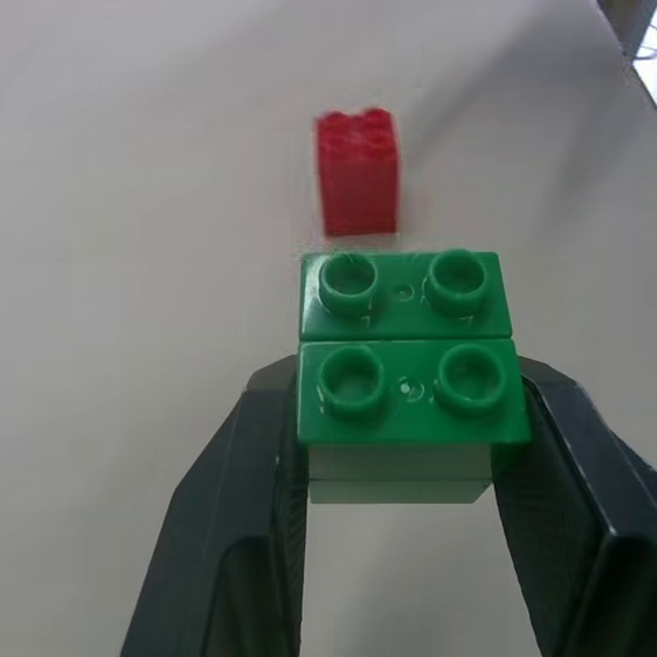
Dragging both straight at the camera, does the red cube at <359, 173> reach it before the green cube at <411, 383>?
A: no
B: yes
A
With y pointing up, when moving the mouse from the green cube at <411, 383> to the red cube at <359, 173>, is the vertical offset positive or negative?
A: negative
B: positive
B
